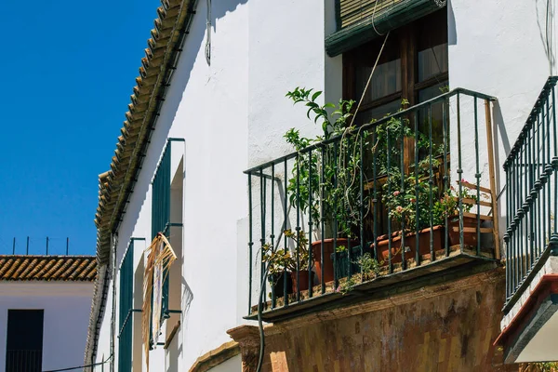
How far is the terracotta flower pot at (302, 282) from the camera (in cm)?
951.6
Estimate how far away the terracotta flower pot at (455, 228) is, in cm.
816.1
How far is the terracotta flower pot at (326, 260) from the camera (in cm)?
936.9
